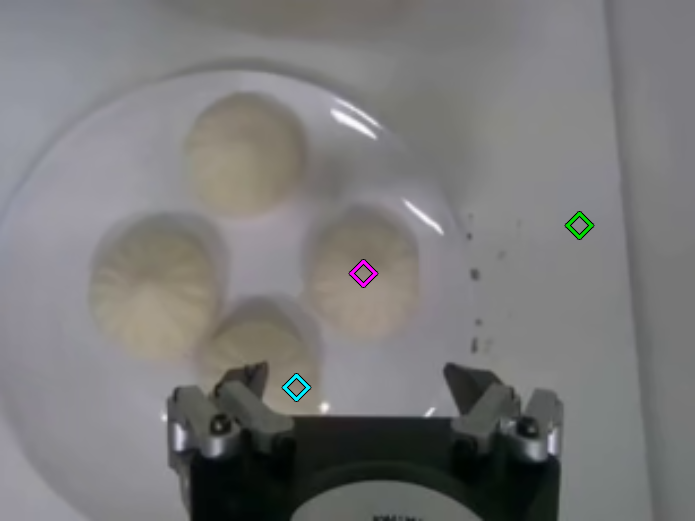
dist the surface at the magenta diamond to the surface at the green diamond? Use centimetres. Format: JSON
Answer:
{"answer_cm": 19.2}
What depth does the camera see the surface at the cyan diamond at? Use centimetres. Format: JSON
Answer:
{"answer_cm": 31.8}
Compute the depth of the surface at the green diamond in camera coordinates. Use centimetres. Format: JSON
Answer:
{"answer_cm": 38.9}
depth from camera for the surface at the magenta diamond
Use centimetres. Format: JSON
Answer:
{"answer_cm": 34.2}
